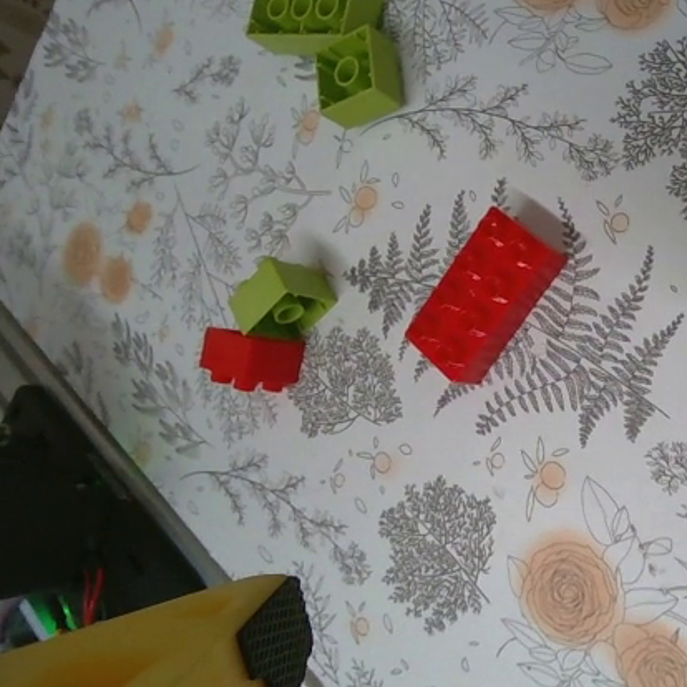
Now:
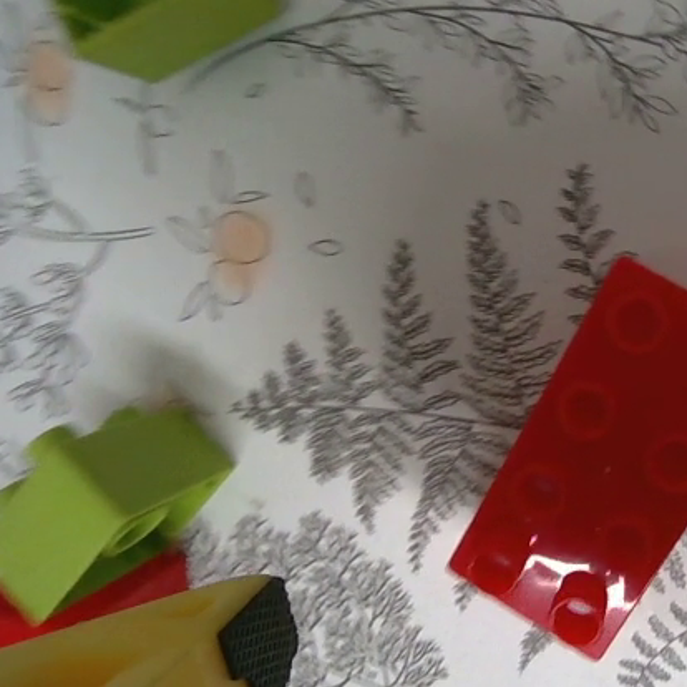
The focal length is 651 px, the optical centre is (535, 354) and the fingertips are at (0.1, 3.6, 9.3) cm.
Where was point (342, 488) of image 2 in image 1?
[378, 316]
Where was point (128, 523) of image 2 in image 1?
[286, 298]
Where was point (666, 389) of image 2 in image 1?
[498, 261]
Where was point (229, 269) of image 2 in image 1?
[357, 211]
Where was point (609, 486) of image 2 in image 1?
[475, 308]
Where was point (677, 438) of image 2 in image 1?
[504, 288]
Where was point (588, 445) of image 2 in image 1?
[466, 285]
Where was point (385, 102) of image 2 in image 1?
[434, 145]
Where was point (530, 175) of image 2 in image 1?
[483, 180]
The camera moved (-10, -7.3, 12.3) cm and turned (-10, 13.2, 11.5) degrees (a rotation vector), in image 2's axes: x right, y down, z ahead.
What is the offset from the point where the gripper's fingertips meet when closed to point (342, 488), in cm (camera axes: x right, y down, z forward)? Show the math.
In image 1: (378, 316)
Lens distortion: small
Without the rotation = (378, 316) rotated by (10, -13.2, -11.5) degrees = (184, 244)
Parallax in y = 244 - 488 = -244 px
Pixels from centre = 244 - 354 = -110 px
Depth = (focal length * move down - pixels from centre * move ahead) / parallax = (651 * (-7.3) - (-110) * 12.3) / (-244) = (-4752.3 - (-1353)) / (-244) = -3399.3 / (-244) = 13.9 cm
Right of the camera = (x - centre x) * depth / focal length = (342 - 535) * 13.9 / 651 = -4.1 cm
Down from the camera = (y - centre y) * depth / focal length = (488 - 354) * 13.9 / 651 = 2.9 cm
Offset = (right, down, depth) - fingertips = (-4.1, 2.9, 13.9) - (0.1, 3.6, 9.3) = (-4.2, -0.7, 4.6) cm
Would closing now pinch that exact spot? no
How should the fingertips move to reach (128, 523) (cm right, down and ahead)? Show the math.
In image 1: (286, 298)
Lens distortion: small
Without the rotation = (286, 298) rotated by (10, -13.2, -11.5) degrees = (65, 242)
Parallax in y = 242 - 523 = -281 px
Pixels from centre = 242 - 354 = -112 px
Depth = (focal length * move down - pixels from centre * move ahead) / parallax = (651 * (-7.3) - (-112) * 12.3) / (-281) = (-4752.3 - (-1377.6)) / (-281) = -3374.7 / (-281) = 12.0 cm
Right of the camera = (x - centre x) * depth / focal length = (128 - 535) * 12.0 / 651 = -7.5 cm
Down from the camera = (y - centre y) * depth / focal length = (523 - 354) * 12.0 / 651 = 3.1 cm
Offset = (right, down, depth) - fingertips = (-7.5, 3.1, 12.0) - (0.1, 3.6, 9.3) = (-7.6, -0.5, 2.7) cm
Would closing now pinch that exact spot? no
